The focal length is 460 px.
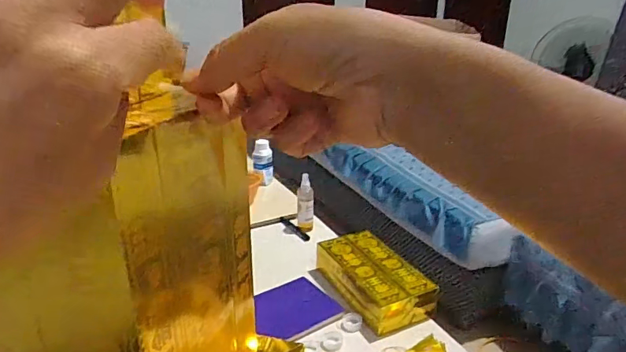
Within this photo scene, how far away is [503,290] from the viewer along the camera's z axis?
56.01 inches

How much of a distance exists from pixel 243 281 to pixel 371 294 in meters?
0.52

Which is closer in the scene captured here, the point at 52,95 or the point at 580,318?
the point at 52,95

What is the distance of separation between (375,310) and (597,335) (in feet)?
2.24

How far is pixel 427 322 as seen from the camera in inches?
33.32

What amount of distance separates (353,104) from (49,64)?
0.390 feet

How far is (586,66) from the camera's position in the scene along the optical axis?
7.323 ft

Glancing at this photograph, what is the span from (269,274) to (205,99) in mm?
1033

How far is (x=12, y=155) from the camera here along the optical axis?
15.4 centimetres

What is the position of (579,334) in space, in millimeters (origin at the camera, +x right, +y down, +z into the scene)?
(714, 422, 1161)

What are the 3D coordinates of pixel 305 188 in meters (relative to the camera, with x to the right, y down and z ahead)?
(-0.016, 0.032, 1.154)

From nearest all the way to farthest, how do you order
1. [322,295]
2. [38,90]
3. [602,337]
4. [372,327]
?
[38,90] < [372,327] < [322,295] < [602,337]

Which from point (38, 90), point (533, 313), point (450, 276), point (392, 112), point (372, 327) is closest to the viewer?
point (38, 90)

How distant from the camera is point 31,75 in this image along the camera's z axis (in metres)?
0.15

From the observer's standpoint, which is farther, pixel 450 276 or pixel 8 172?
pixel 450 276

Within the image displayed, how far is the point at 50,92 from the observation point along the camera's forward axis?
6.05 inches

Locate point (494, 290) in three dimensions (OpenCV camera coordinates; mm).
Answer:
(600, 377, 1463)

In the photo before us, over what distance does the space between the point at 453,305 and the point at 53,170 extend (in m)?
1.67

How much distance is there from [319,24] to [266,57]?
1.24 inches

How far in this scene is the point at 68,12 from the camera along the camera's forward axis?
0.528 ft

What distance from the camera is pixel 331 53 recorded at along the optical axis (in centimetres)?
20.5

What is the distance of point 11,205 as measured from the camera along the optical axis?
15.7 cm

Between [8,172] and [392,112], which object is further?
[392,112]
